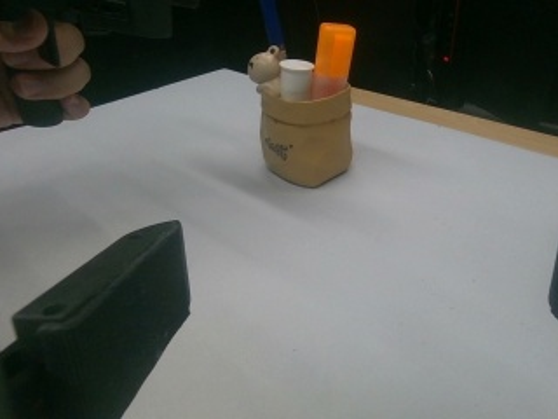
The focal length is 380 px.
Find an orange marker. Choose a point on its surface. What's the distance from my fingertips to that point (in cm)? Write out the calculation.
Where the fingertips would meet: at (358, 231), depth ≈ 11.2 cm
Orange marker: at (333, 53), depth ≈ 28.1 cm
Ahead = object depth − fingertip depth = 28.1 − 11.2 = 16.9 cm
Right of the fingertips ≈ -0.4 cm
Down from the fingertips ≈ -12.2 cm
Straight-line distance = √(ahead² + right² + down²) = √(16.9² + (-0.4)² + (-12.2)²) = 20.8 cm
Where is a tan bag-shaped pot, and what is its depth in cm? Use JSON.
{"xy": [304, 142], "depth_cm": 30.3}
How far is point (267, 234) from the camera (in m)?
0.279
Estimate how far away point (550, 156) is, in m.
0.402
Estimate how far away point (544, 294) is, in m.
0.225
